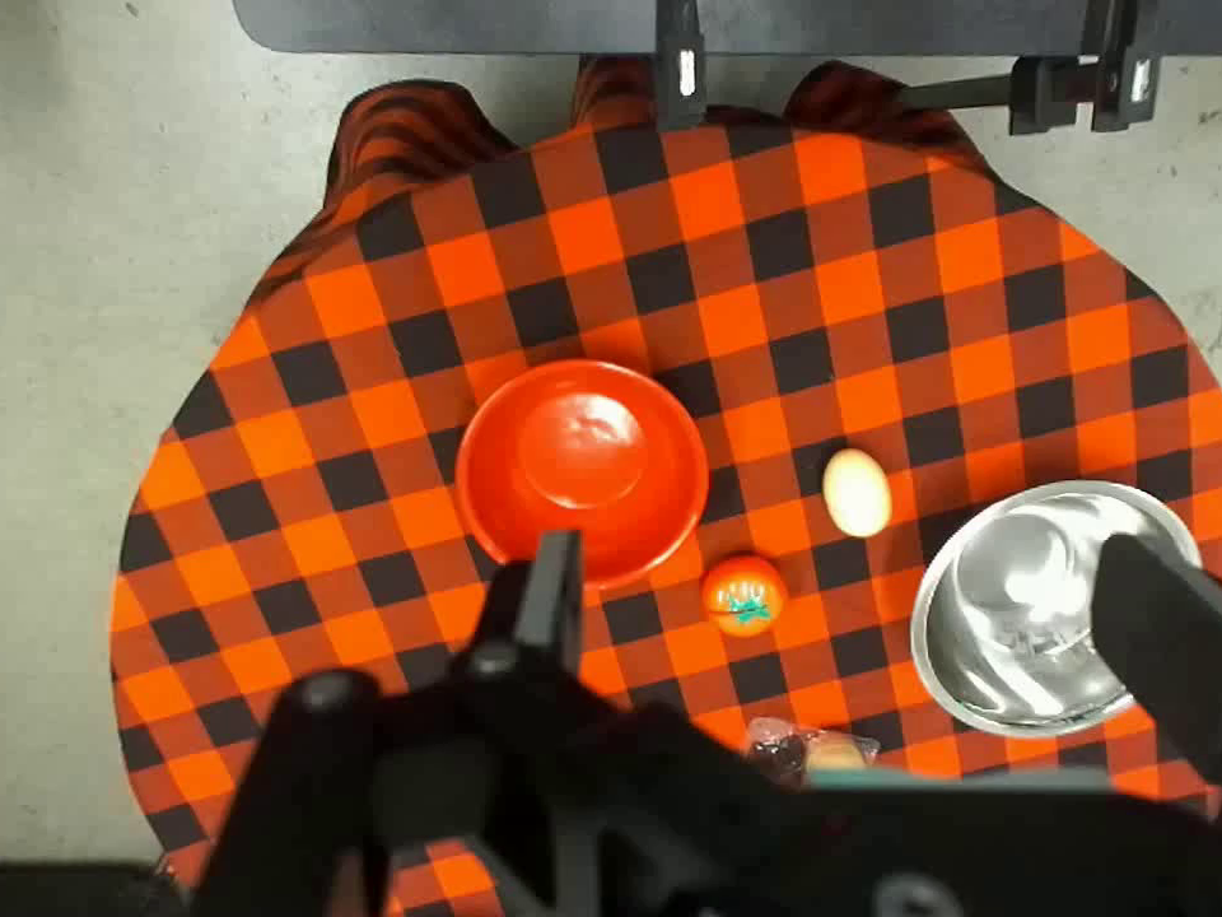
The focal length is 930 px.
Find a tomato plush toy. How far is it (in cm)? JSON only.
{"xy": [745, 595], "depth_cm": 66.5}
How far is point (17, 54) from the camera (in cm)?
130.3
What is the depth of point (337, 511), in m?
0.670
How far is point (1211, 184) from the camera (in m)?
1.318
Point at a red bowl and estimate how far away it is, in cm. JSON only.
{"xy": [581, 466], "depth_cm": 66.0}
